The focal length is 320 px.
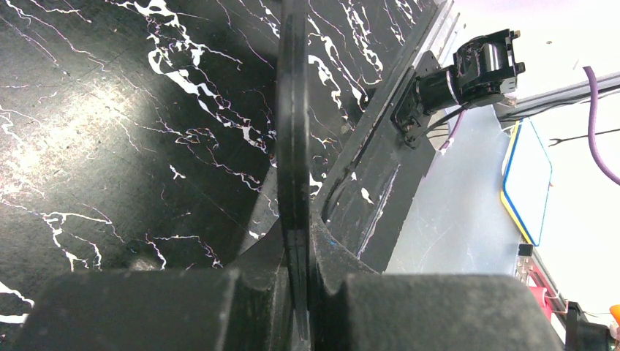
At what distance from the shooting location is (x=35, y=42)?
0.726 ft

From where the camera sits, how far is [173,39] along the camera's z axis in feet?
0.931

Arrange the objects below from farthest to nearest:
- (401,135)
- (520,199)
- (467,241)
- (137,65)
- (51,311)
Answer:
(520,199) → (467,241) → (401,135) → (137,65) → (51,311)

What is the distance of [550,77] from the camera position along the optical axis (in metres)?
0.682

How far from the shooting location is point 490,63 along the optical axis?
41.0cm

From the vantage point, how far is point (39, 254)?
0.681 feet

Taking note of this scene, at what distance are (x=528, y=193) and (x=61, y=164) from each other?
0.921 metres

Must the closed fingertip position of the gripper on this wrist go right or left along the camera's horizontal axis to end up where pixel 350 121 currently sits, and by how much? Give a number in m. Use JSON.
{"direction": "right", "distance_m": 0.064}

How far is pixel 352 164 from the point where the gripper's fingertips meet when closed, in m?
0.275

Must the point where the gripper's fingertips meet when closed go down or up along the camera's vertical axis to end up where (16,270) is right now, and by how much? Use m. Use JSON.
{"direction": "down", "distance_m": 0.041}

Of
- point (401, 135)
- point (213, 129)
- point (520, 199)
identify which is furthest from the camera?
point (520, 199)

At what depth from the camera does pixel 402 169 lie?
478 mm

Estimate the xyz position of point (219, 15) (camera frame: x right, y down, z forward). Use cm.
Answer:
(-8.5, -16.5, 31.7)

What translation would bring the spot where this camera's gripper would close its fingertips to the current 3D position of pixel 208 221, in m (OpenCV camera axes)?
(-0.084, 0.021, 0.133)

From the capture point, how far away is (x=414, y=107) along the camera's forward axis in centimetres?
50.8

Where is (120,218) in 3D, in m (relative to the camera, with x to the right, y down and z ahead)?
(-0.141, 0.030, 0.240)

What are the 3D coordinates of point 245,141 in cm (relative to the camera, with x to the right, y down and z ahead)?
(-5.9, -3.7, 31.7)

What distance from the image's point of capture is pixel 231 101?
1.027 ft

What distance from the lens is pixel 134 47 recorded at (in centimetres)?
26.2

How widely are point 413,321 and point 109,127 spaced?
0.272 m

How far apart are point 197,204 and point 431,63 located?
1.640 ft

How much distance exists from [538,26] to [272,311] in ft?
2.674

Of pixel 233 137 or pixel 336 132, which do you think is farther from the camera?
pixel 336 132

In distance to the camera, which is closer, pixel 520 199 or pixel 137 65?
pixel 137 65

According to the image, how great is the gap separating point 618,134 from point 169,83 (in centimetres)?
336.9

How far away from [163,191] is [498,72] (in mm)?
424
